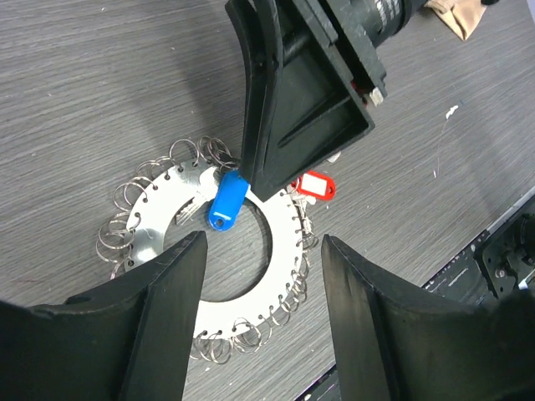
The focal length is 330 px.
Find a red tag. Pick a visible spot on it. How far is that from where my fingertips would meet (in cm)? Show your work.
Where the fingertips would meet: pixel (262, 239), depth ≈ 14.9 cm
Red tag: pixel (317, 186), depth ≈ 30.0 cm
Forward = object depth - fingertip depth = 30.0 - 14.9 = 15.1 cm
Right of the fingertips ≈ 4.7 cm
Down from the fingertips ≈ -3.1 cm
Straight-line distance = √(forward² + right² + down²) = √(15.1² + 4.7² + (-3.1)²) = 16.1 cm
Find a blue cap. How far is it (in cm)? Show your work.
Position in the image: (226, 200)
Edge pixels: (216, 196), (241, 205)
Apparent size = √((241 - 216)² + (205 - 196)²) = 27 px
Real size ≈ 2.1 cm
Depth = focal length × real size / apparent size = 330 × 2.1 / 27 = 25.7 cm
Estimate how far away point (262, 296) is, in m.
0.26
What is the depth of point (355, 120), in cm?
19.5
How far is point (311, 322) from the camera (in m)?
0.29
